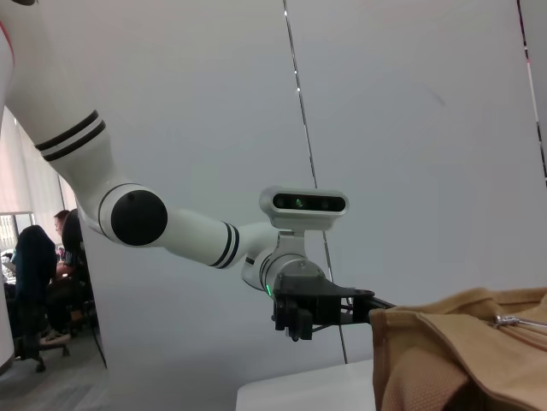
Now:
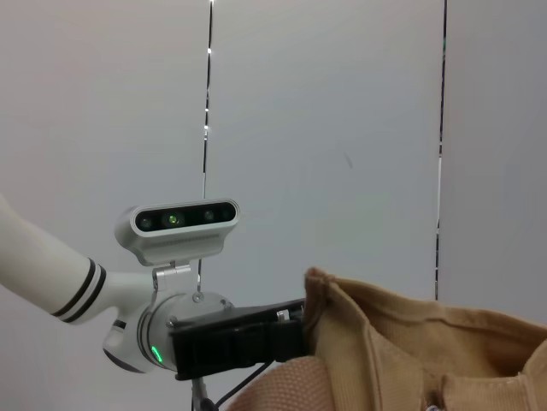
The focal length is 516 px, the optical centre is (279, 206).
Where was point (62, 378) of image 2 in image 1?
[232, 341]
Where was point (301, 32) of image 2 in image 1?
out of view
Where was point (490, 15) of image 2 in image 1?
out of view
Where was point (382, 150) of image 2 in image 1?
[468, 82]
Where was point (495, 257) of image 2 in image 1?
out of view
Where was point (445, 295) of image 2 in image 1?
out of view
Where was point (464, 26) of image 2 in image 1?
out of view
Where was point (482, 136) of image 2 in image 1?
out of view
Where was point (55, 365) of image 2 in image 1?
[224, 332]
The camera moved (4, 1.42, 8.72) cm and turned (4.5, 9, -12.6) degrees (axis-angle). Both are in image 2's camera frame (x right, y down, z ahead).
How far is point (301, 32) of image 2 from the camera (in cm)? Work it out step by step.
In image 1: out of view, so can't triangulate
Depth ≈ 82.8 cm
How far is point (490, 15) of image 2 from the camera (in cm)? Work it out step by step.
In image 1: out of view, so can't triangulate
Depth ≈ 81.0 cm
